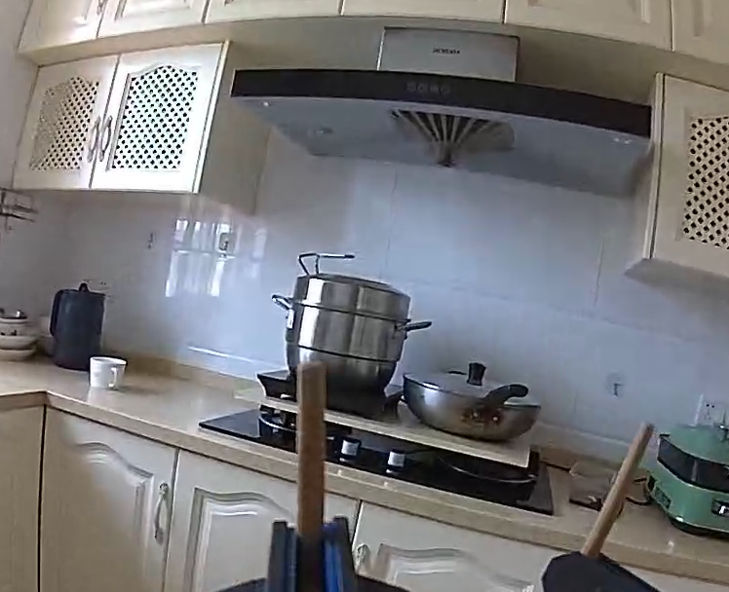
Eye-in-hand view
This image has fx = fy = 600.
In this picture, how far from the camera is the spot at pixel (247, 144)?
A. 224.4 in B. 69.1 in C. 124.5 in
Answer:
B
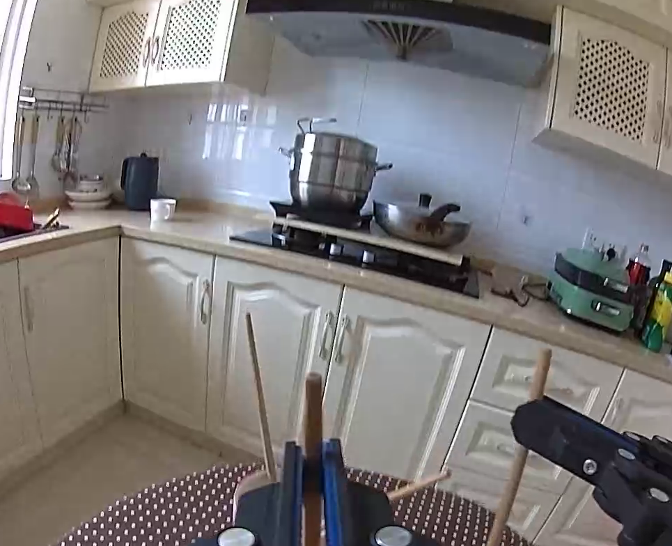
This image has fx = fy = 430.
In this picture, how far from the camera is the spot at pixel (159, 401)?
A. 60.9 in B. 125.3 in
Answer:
A
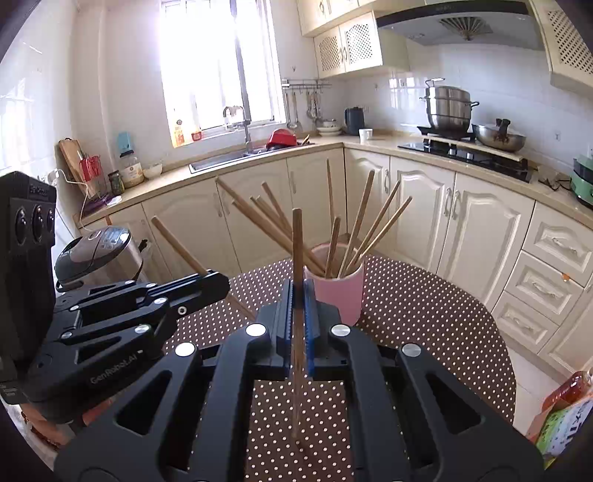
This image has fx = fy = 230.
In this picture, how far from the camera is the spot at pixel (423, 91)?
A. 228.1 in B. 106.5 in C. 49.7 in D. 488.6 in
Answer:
C
